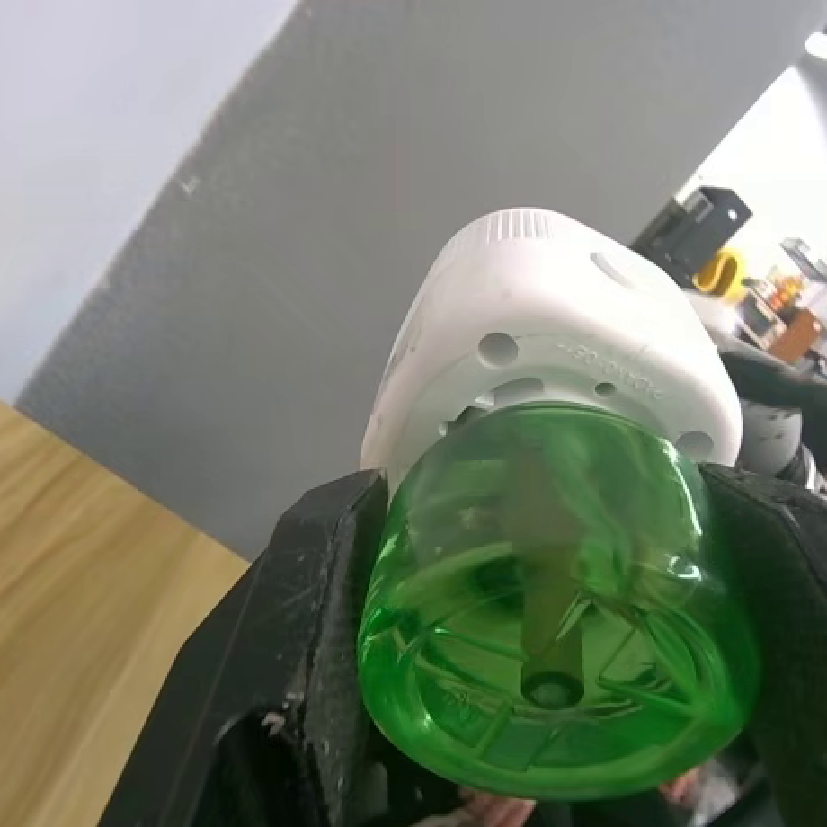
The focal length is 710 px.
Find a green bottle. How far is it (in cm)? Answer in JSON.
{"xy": [558, 646], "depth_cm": 7.8}
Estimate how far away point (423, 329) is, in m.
0.10
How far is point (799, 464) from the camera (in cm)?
27.0
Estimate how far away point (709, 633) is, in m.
0.07
